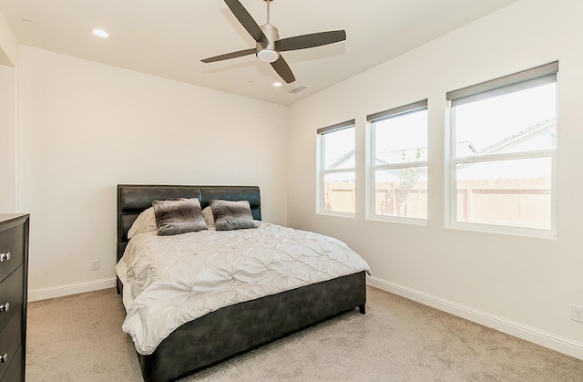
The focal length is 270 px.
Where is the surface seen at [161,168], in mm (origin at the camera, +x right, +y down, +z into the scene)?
(-1817, -319, 3797)

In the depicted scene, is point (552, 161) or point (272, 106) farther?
point (272, 106)

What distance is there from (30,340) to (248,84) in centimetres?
364

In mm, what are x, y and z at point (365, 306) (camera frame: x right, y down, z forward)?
(777, 1211, 2840)

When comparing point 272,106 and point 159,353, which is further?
point 272,106

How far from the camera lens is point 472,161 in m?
2.66

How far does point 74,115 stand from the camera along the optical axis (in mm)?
3244

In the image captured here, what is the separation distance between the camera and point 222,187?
4.14 metres

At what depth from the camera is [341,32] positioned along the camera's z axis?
6.63ft

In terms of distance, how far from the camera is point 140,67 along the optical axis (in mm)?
3502

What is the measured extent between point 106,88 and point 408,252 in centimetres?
420

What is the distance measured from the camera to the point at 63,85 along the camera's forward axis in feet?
10.4

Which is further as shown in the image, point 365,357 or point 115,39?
point 115,39

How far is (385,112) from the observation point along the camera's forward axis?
11.1 ft

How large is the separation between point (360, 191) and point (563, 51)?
7.35 feet

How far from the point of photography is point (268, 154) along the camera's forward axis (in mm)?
4836

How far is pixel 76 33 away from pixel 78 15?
342 mm

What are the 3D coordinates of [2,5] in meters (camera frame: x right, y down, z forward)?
(-2.49, -1.59, 2.34)

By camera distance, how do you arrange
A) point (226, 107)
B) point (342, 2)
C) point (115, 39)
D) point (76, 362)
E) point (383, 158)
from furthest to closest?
point (226, 107) > point (383, 158) > point (115, 39) > point (342, 2) > point (76, 362)

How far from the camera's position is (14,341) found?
1337mm

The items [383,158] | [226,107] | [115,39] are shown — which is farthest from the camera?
[226,107]

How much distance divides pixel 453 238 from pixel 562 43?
1.79 meters

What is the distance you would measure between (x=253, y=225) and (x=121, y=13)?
2.52 metres
